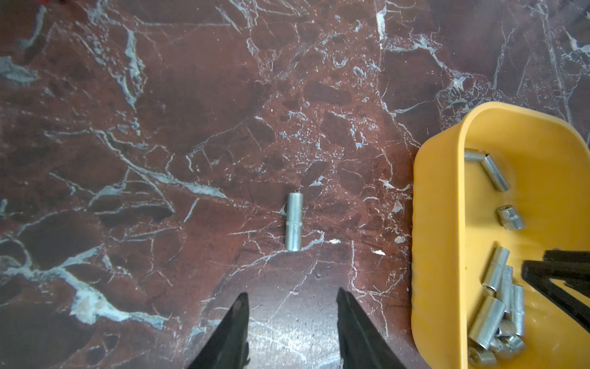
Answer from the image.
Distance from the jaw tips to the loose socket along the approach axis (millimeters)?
About 87 mm, forward only.
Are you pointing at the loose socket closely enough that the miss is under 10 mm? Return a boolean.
False
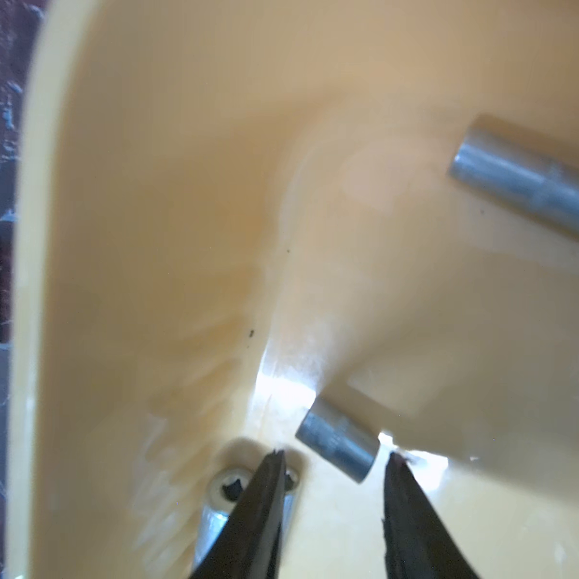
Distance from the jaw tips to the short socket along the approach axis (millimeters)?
About 9 mm, forward only.
